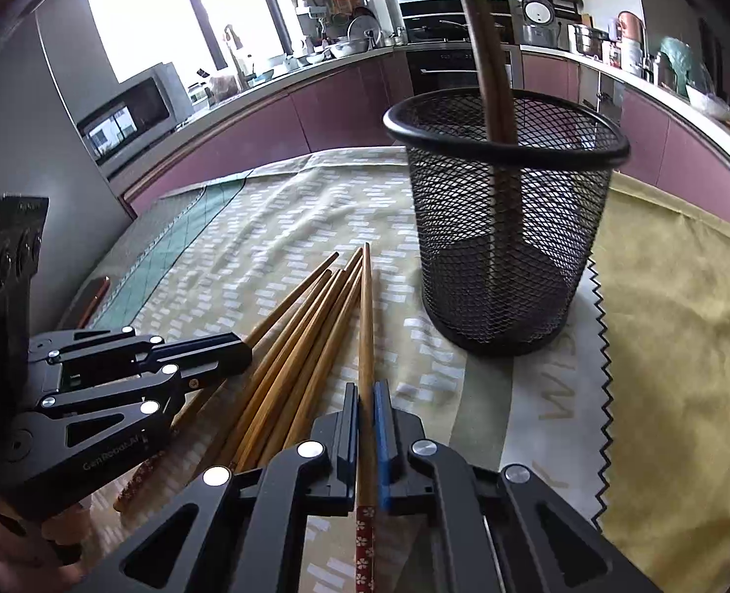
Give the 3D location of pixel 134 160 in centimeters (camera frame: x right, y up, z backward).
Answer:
(-68.4, 42.5, -63.3)

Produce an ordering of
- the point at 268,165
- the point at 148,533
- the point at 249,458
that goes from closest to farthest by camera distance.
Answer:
the point at 148,533
the point at 249,458
the point at 268,165

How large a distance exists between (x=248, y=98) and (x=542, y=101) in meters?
0.967

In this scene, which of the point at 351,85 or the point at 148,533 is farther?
the point at 351,85

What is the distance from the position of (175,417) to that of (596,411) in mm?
213

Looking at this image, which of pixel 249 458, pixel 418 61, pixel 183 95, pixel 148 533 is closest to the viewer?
pixel 148 533

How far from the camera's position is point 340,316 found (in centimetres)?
15.9

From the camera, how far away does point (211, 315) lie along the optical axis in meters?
0.192

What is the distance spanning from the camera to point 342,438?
0.275ft

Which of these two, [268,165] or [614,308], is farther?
[268,165]

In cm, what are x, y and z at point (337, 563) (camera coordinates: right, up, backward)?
(-1.1, -10.4, -8.2)

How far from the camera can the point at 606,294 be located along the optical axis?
0.132m

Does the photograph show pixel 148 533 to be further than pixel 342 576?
No

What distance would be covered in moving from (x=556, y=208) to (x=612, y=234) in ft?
0.484

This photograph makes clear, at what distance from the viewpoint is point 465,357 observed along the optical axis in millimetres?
132

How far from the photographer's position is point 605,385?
0.102m

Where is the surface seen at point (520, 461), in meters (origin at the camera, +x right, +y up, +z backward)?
(0.062, -0.064, -0.094)

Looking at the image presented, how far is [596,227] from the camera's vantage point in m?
0.083

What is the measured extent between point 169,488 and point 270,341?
0.349ft

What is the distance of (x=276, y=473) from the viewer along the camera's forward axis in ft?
0.213

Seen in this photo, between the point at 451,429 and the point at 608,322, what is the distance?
104 mm

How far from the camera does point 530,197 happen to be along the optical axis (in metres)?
0.071

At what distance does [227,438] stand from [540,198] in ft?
0.529
